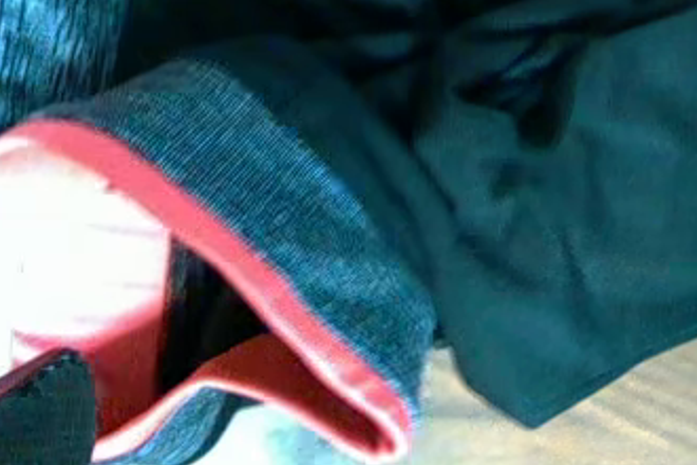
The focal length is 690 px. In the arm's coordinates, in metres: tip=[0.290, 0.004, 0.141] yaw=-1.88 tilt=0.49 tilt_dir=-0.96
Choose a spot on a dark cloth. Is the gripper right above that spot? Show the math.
Dark cloth: pixel (571, 79)
Going straight down, the gripper lands at: (306, 256)
Gap right in the picture ≈ 0.093 m
Gap up in the picture ≈ 0.043 m
Picture right, in the arm's axes = (cos(yaw), sin(yaw)) = (cos(-1.88), sin(-1.88)) = (-0.304, -0.953)
Picture up, in the arm's axes = (-sin(yaw), cos(yaw)) = (0.953, -0.304)
Move = gap right × picture right + gap up × picture up = 0.093 × (-0.304, -0.953) + 0.043 × (0.953, -0.304) = (0.013, -0.102) m
New position = tip + move = (0.290, 0.004) + (0.013, -0.102) = (0.303, -0.098) m
Length of the move = √(0.013² + (-0.102)²) = 0.103 m
Lined up (within 0.02 m)? 0.103 ≥ 0.02, so no
